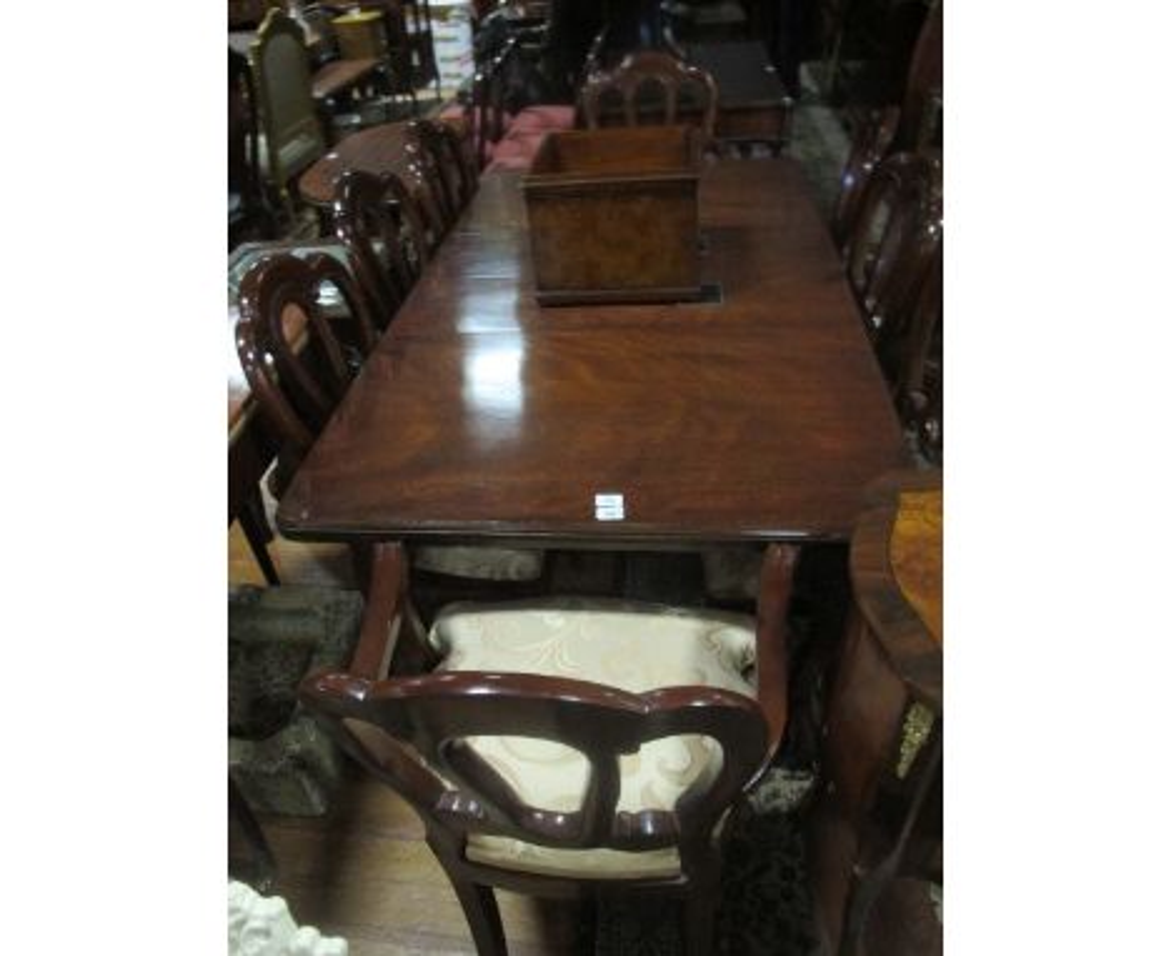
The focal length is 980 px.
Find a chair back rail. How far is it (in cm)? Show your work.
Pixel: (549, 722)
Edges: (304, 696), (754, 772)
Size in pixels = √((754 - 304)² + (772 - 696)²) = 456 px
Actual size ≈ 51.9 cm
Depth = focal length · actual size / size in pixels = 980 · 51.9 / 456 = 111.5 cm
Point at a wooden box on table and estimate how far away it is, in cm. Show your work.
Pixel: (614, 216)
Edges: (576, 304), (654, 128)
Size in pixels = √((654 - 576)² + (304 - 128)²) = 193 px
Actual size ≈ 39.9 cm
Depth = focal length · actual size / size in pixels = 980 · 39.9 / 193 = 202.6 cm
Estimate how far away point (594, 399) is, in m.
1.812
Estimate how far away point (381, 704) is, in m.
1.112
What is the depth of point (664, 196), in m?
1.944
